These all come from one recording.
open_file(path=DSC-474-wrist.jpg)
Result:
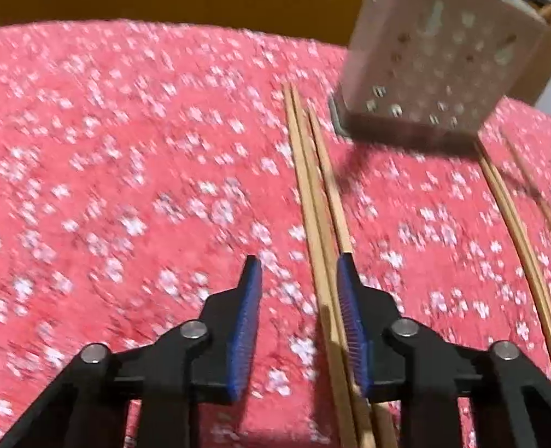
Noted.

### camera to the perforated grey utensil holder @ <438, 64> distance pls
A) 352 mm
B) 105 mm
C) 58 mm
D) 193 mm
D

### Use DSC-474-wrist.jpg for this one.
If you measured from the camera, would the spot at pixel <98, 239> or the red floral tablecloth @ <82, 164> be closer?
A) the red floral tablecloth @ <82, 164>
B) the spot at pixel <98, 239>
B

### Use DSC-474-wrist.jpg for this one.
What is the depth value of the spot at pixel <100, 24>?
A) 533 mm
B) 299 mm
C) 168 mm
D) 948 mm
B

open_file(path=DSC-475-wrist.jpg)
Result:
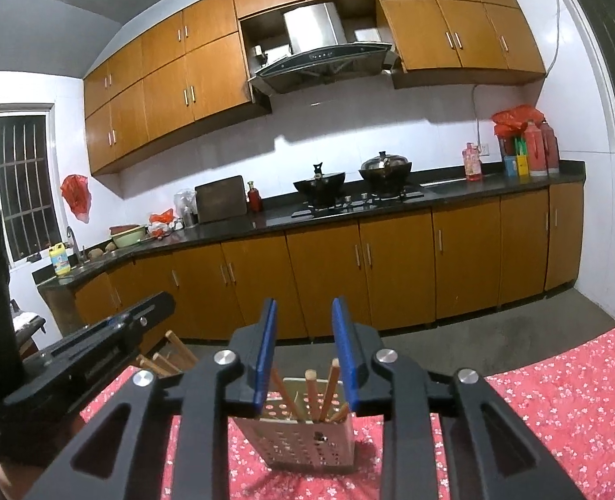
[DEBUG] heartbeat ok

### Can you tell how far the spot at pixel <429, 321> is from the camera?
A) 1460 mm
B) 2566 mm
A

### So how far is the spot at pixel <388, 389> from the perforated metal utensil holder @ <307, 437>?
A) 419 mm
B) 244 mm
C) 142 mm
B

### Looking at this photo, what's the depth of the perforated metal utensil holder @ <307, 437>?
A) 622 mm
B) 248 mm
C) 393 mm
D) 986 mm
B

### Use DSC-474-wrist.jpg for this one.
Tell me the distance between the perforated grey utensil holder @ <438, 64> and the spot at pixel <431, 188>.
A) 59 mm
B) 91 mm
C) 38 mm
B

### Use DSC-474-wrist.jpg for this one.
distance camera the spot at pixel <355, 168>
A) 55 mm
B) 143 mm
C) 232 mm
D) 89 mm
C

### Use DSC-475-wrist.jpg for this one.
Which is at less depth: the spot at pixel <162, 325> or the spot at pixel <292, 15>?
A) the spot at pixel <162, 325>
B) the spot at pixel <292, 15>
B

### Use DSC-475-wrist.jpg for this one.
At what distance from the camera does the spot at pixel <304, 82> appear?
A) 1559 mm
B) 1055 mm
A

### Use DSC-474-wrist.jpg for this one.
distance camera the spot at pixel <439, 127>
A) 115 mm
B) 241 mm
B

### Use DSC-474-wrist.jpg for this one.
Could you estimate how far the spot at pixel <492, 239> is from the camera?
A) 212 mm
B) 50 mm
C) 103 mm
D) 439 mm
A

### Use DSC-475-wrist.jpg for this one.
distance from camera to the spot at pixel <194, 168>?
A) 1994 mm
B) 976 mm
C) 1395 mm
A

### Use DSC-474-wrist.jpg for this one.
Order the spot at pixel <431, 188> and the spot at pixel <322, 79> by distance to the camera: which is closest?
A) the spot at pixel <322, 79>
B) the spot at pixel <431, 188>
B

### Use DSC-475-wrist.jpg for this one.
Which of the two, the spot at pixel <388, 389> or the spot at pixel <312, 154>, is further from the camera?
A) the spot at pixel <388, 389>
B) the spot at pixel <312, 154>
B

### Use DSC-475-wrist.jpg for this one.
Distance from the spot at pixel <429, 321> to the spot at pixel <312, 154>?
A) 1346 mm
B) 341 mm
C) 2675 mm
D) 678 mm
A

